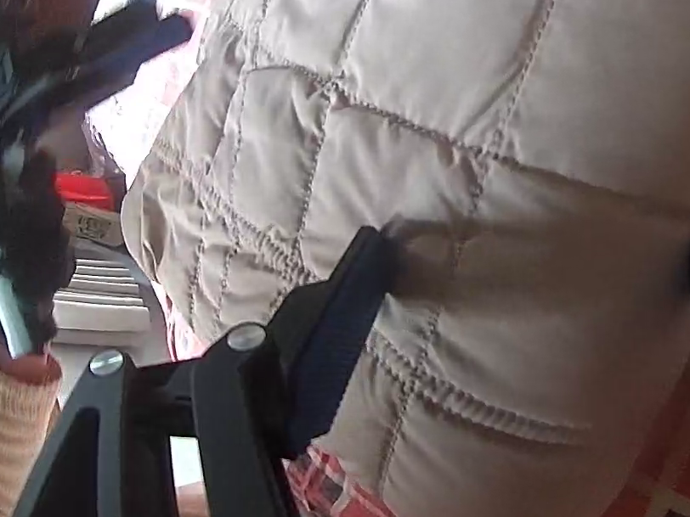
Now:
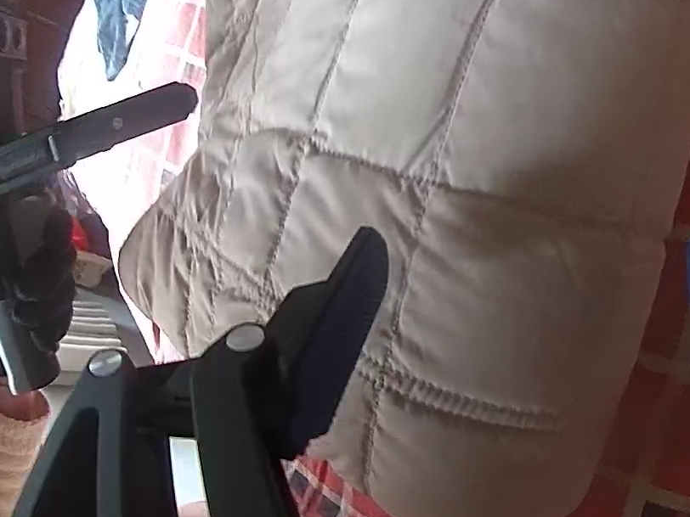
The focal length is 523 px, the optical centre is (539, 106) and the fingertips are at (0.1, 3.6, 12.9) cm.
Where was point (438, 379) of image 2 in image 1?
[477, 390]
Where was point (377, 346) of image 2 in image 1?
[411, 346]
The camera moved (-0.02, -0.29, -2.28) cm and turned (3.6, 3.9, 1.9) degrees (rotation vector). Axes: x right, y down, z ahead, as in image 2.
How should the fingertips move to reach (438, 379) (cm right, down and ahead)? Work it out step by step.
Same point in image 1: (477, 390)
Lens distortion: too large to triangulate
Depth ≈ 12.8 cm
Right of the camera ≈ -2.8 cm
Down from the camera ≈ 7.6 cm
From the fingertips = (right, down, depth) - fingertips = (-2.8, 7.6, 12.8) - (0.1, 3.6, 12.9) = (-2.9, 4.0, -0.1) cm
Between the fingers? no
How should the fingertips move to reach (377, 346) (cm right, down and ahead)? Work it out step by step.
Same point in image 1: (411, 346)
Lens distortion: too large to triangulate
Depth ≈ 13.3 cm
Right of the camera ≈ -4.6 cm
Down from the camera ≈ 6.9 cm
From the fingertips = (right, down, depth) - fingertips = (-4.6, 6.9, 13.3) - (0.1, 3.6, 12.9) = (-4.7, 3.3, 0.4) cm
Between the fingers? no
